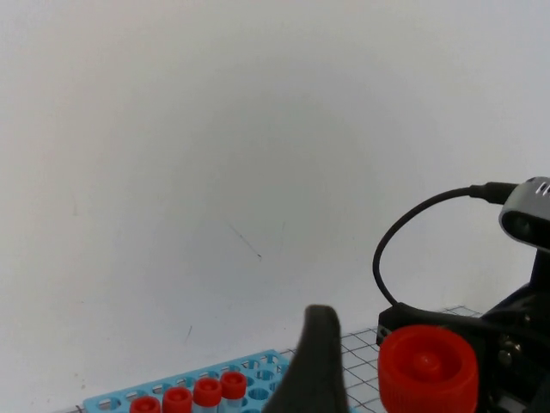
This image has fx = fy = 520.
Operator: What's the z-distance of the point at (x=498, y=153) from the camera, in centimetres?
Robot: 104.4 centimeters
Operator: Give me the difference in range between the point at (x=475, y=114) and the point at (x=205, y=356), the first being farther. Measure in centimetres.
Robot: 18.6 centimeters
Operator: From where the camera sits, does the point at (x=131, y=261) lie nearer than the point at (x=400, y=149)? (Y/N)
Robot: Y
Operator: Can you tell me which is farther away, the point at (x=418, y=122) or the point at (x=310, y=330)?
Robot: The point at (x=418, y=122)
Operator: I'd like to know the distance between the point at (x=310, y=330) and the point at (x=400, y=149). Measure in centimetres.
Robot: 82.2 centimeters
